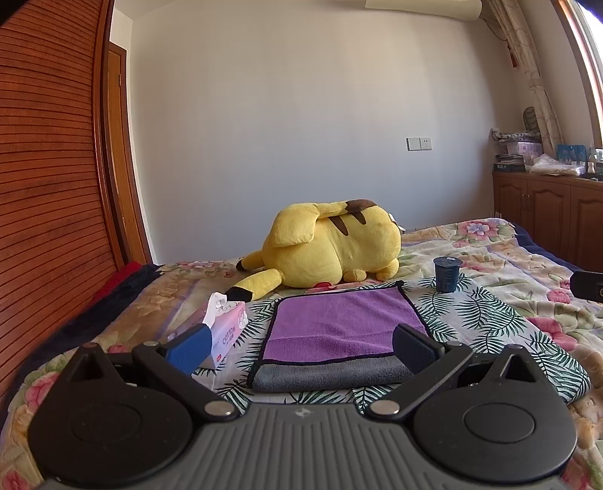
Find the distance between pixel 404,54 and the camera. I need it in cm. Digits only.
142.3

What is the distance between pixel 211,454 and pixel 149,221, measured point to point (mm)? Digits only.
2103

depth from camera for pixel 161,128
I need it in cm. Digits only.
160.1

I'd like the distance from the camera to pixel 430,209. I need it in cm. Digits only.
174.5

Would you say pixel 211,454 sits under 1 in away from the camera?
Nope

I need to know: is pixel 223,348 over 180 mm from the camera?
Yep

